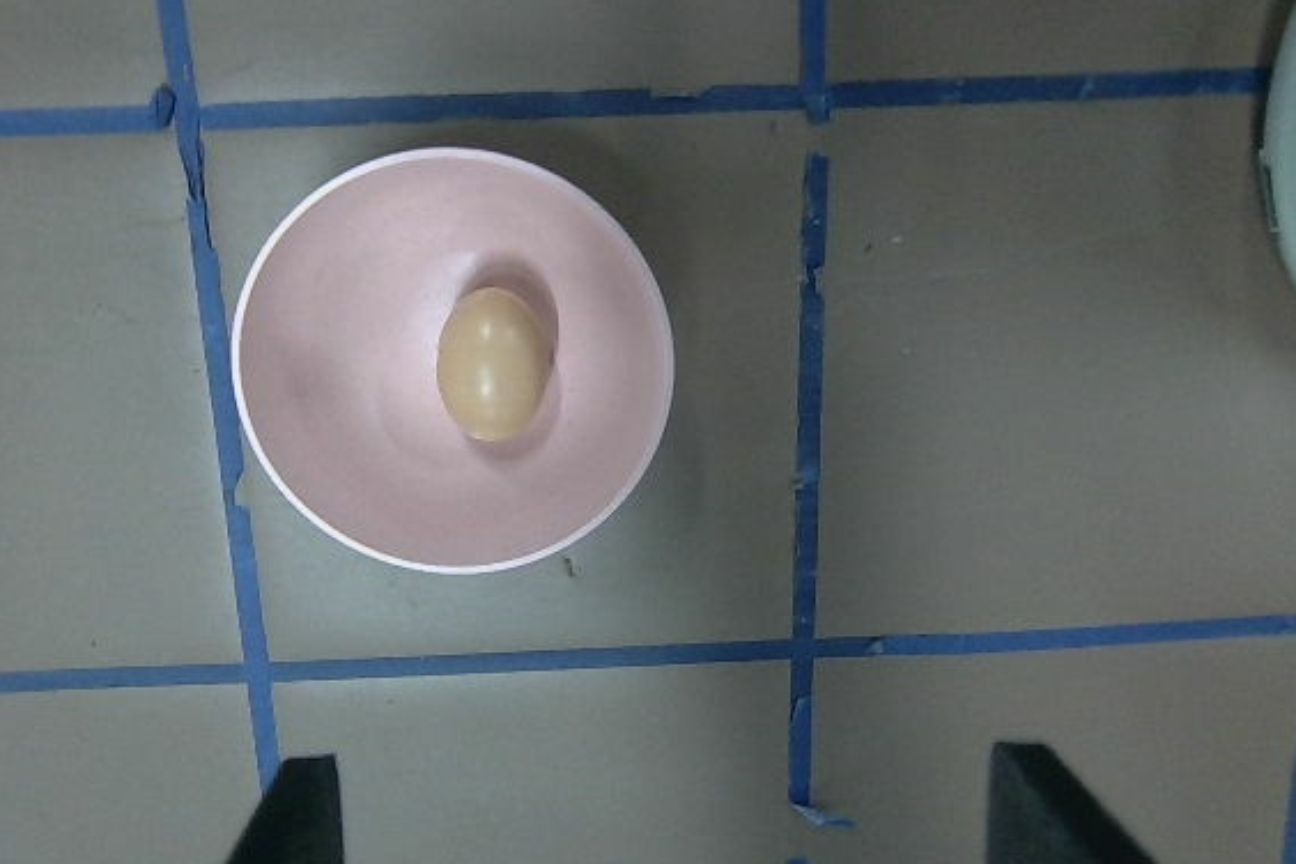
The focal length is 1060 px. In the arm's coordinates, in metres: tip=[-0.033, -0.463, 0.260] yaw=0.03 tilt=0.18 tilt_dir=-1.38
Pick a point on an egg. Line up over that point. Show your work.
Egg: pixel (492, 366)
Where the gripper would land: (584, 351)
Error right in the picture ≈ -0.035 m
Error up in the picture ≈ 0.001 m
Picture right, in the arm's axes = (cos(yaw), sin(yaw)) = (cos(0.03), sin(0.03)) = (1.000, 0.030)
Picture up, in the arm's axes = (-sin(yaw), cos(yaw)) = (-0.030, 1.000)
Move = error right × picture right + error up × picture up = -0.035 × (1.000, 0.030) + 0.001 × (-0.030, 1.000) = (-0.035, 0.000) m
Goal = tip + move = (-0.033, -0.463) + (-0.035, 0.000) = (-0.068, -0.463) m
Distance to move = √((-0.035)² + 0.000²) = 0.035 m
Lined up already (within 0.02 m)? 0.035 ≥ 0.02, so no
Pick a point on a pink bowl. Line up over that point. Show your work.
Pink bowl: pixel (350, 292)
Where the gripper would land: (584, 351)
Error right in the picture ≈ -0.090 m
Error up in the picture ≈ 0.025 m
Picture right, in the arm's axes = (cos(yaw), sin(yaw)) = (cos(0.03), sin(0.03)) = (1.000, 0.030)
Picture up, in the arm's axes = (-sin(yaw), cos(yaw)) = (-0.030, 1.000)
Move = error right × picture right + error up × picture up = -0.090 × (1.000, 0.030) + 0.025 × (-0.030, 1.000) = (-0.091, 0.022) m
Goal = tip + move = (-0.033, -0.463) + (-0.091, 0.022) = (-0.124, -0.441) m
Distance to move = √((-0.091)² + 0.022²) = 0.094 m
Lined up already (within 0.02 m)? 0.094 ≥ 0.02, so no
